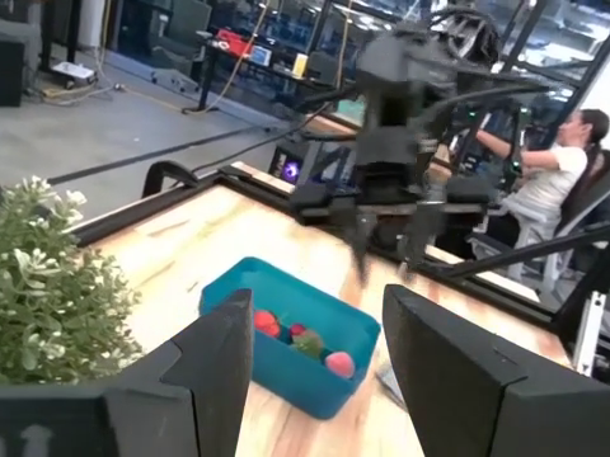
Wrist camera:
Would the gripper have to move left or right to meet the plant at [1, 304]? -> left
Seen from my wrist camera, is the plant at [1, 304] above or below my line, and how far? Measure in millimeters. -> 36 down
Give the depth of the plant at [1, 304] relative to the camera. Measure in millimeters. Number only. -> 181
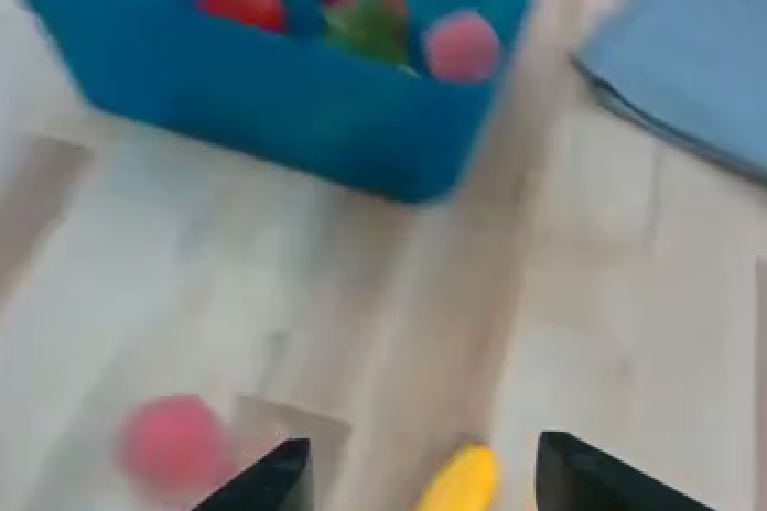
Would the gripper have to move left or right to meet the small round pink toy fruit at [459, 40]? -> right
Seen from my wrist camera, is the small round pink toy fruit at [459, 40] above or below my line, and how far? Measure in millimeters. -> 72 up
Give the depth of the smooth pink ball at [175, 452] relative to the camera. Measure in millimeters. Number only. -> 203
